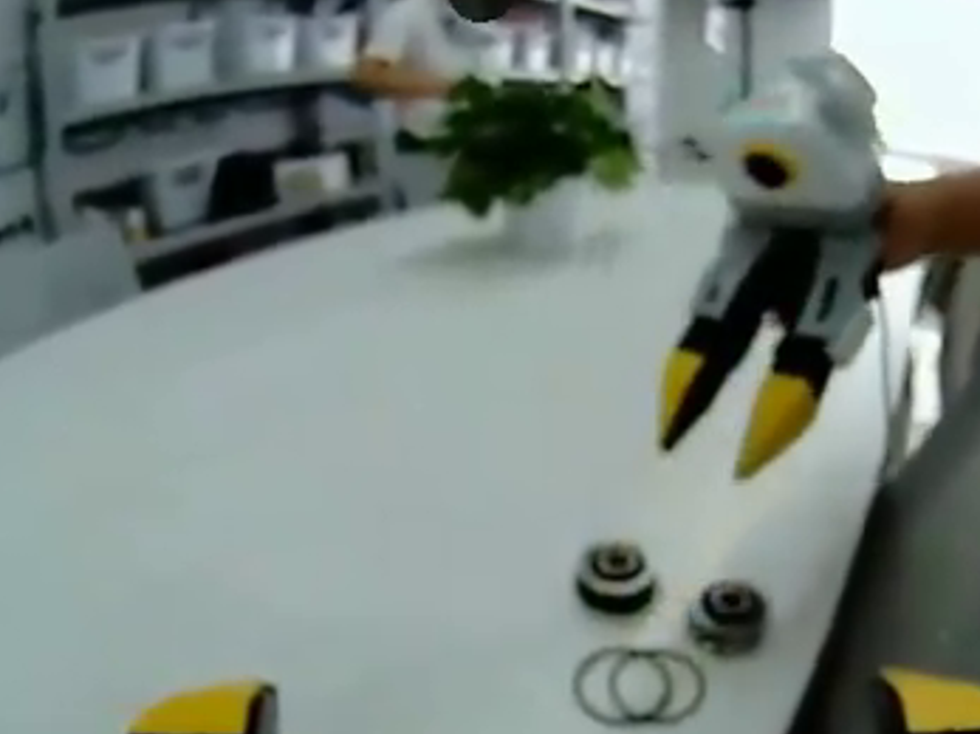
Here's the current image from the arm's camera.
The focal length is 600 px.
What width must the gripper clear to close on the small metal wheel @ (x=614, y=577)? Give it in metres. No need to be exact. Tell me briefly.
0.04 metres wide.
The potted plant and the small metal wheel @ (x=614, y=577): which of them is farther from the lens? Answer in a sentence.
My answer is the potted plant.
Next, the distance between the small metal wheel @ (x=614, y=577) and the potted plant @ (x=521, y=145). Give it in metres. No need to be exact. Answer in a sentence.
The distance is about 0.74 metres.
